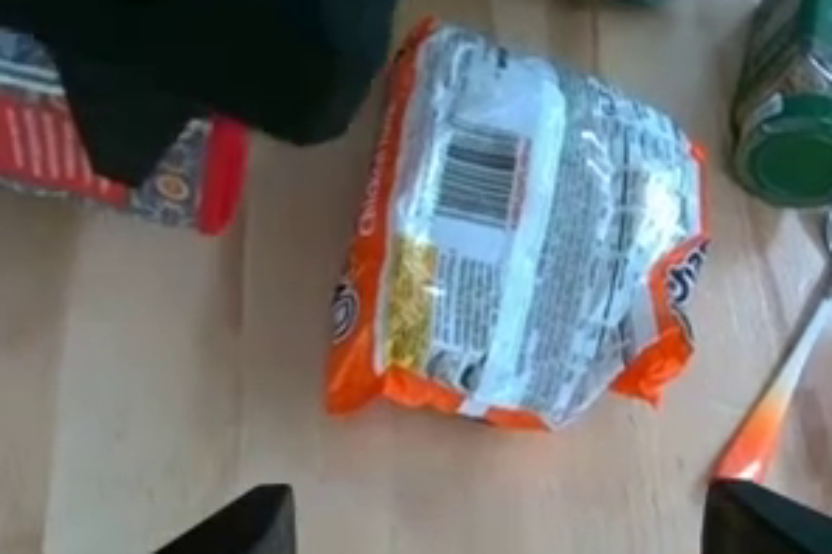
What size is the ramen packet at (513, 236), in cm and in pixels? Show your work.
True size ≈ 10.6 cm
Opposite edges: (359, 214), (702, 263)
Size in the image = √((702 − 359)² + (263 − 214)²) = 346 px
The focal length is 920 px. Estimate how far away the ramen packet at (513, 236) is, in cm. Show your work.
Distance from the camera = focal length × true size ÷ size in the image = 920 × 10.6 ÷ 346 = 28.2 cm
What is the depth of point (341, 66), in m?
0.109
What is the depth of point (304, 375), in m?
0.258
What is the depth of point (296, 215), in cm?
27.7
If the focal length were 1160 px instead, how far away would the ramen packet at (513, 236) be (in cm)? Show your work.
Distance from the camera = focal length × true size ÷ size in the image = 1160 × 10.6 ÷ 346 = 35.5 cm
